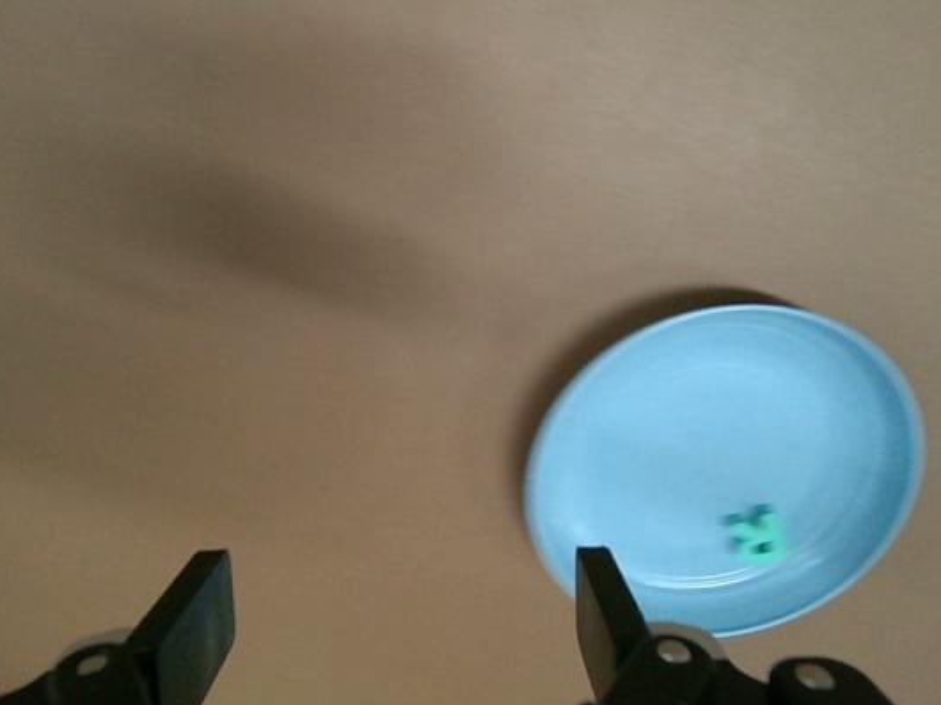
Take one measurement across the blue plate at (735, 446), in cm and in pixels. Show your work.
Physical size ≈ 19.5 cm
Edges: (541, 428), (911, 502)
Size in the image = √((911 − 541)² + (502 − 428)²) = 377 px
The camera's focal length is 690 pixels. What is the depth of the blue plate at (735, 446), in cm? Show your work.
Depth = focal length × physical size / size in the image = 690 × 19.5 / 377 = 35.7 cm
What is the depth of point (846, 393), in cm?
34.6
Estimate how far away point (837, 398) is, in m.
0.35
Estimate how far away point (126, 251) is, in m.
0.33
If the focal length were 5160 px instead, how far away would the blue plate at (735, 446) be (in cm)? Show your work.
Depth = focal length × physical size / size in the image = 5160 × 19.5 / 377 = 266.9 cm
